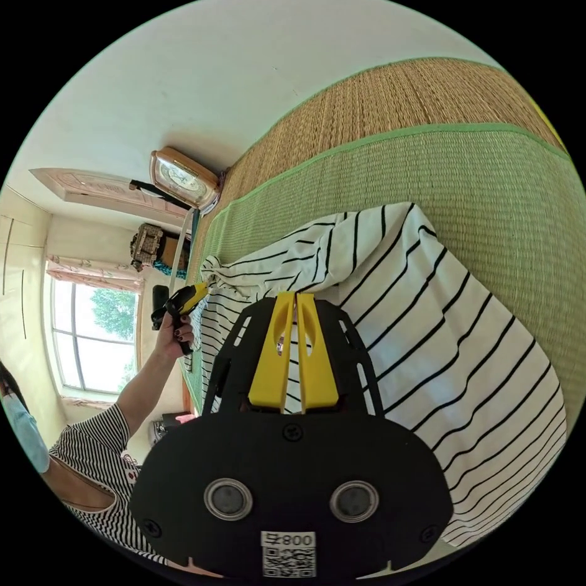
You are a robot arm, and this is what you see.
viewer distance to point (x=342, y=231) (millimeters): 175
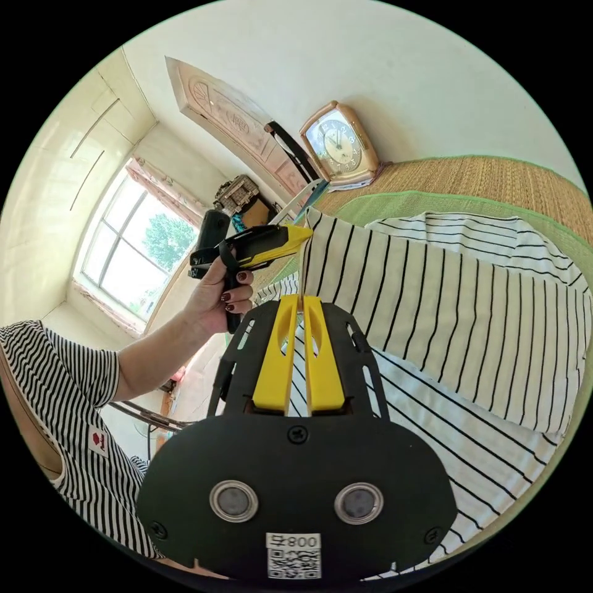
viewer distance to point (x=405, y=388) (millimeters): 195
